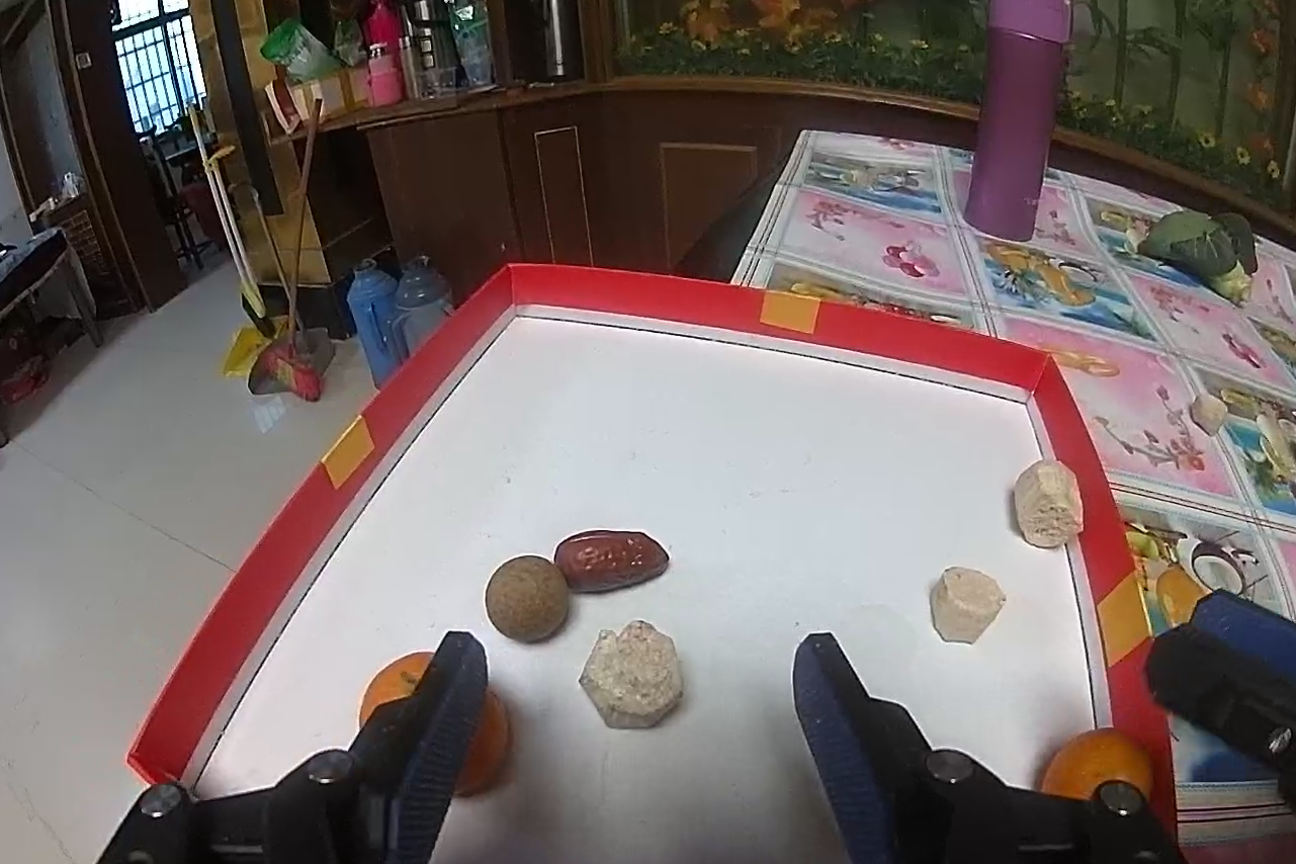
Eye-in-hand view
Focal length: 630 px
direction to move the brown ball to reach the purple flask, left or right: right
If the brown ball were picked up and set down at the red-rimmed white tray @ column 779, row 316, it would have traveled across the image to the right.
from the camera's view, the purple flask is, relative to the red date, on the right.
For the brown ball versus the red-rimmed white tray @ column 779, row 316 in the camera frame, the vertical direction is down.
